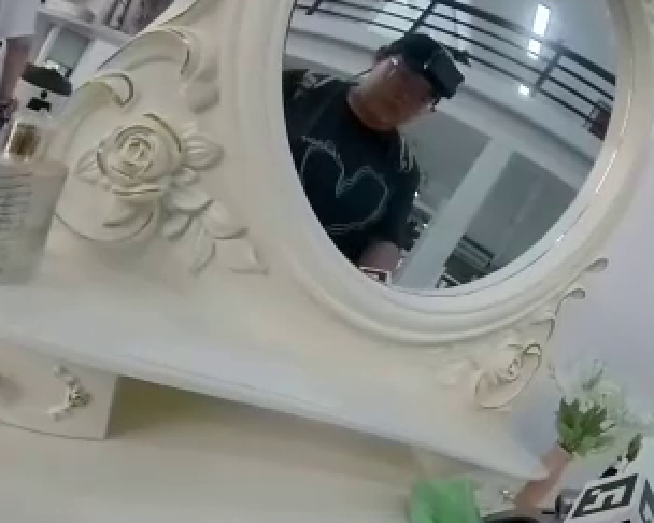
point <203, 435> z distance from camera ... 25.8 cm
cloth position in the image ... <448, 511>
